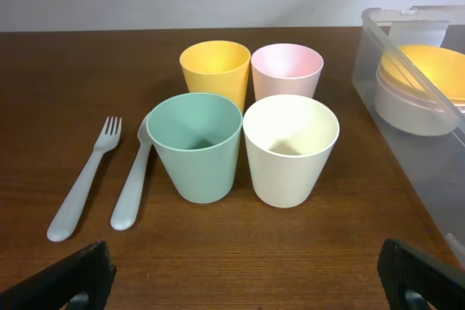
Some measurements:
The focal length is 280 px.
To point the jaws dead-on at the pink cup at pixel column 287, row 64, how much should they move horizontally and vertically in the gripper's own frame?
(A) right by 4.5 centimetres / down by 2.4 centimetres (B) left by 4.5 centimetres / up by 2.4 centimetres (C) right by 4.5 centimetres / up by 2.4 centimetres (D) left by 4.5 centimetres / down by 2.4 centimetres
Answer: C
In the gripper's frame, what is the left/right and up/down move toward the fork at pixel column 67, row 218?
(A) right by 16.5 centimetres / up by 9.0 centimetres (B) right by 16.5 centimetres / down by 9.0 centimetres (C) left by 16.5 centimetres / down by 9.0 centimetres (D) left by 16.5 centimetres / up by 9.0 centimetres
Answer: C
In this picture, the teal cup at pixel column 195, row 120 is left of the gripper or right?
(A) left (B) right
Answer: A
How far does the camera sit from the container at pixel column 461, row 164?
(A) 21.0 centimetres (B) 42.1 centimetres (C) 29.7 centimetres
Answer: A
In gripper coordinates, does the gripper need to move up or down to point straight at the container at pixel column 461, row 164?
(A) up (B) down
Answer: B
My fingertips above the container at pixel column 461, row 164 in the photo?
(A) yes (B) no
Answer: B
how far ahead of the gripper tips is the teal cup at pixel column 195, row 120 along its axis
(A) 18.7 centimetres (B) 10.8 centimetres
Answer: A
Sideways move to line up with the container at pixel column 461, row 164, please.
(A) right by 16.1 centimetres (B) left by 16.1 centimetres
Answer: A
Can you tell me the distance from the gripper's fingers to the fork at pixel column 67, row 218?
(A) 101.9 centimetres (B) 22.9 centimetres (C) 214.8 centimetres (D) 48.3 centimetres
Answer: B
